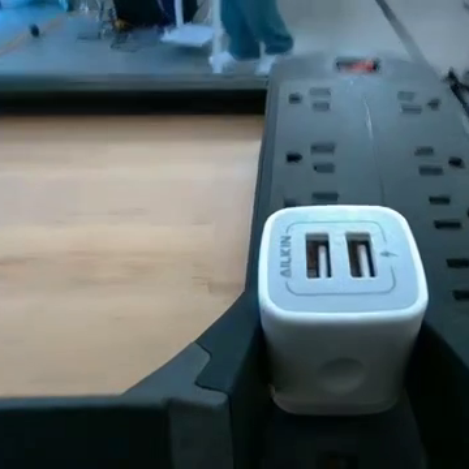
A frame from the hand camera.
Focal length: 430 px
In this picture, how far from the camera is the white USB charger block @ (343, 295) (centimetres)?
8.0 cm
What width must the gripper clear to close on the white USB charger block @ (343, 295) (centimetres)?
3.0 cm
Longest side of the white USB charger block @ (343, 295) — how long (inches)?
1.9 in
